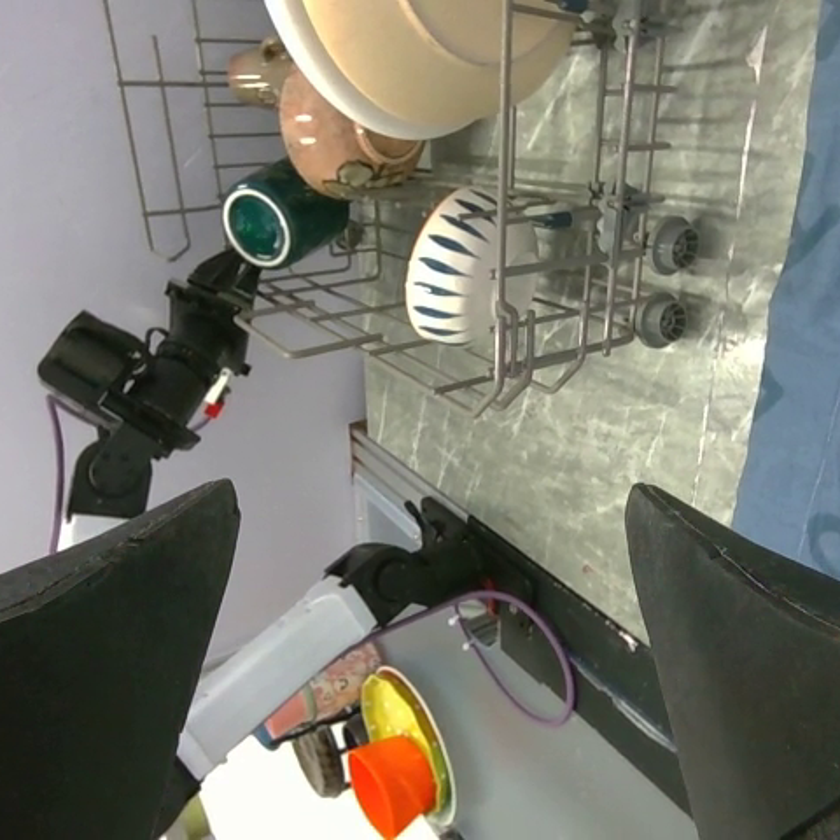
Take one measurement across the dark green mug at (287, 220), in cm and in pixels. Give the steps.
Physical size ≈ 8.1 cm
Edges: (257, 170), (307, 253)
Apparent size = √((307 - 257)² + (253 - 170)²) = 97 px
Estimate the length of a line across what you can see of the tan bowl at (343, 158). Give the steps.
Physical size ≈ 10.5 cm
Edges: (280, 114), (396, 182)
Apparent size = √((396 - 280)² + (182 - 114)²) = 134 px
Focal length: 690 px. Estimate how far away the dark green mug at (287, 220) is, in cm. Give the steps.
Distance = focal length × physical size / apparent size = 690 × 8.1 / 97 = 57.6 cm
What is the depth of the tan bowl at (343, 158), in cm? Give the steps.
Distance = focal length × physical size / apparent size = 690 × 10.5 / 134 = 54.1 cm
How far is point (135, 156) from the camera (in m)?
0.689
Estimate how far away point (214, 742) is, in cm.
56.8
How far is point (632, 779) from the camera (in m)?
0.589
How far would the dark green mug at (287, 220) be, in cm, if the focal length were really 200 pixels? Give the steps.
Distance = focal length × physical size / apparent size = 200 × 8.1 / 97 = 16.7 cm
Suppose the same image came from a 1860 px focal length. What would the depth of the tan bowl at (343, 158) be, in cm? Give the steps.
Distance = focal length × physical size / apparent size = 1860 × 10.5 / 134 = 145.7 cm
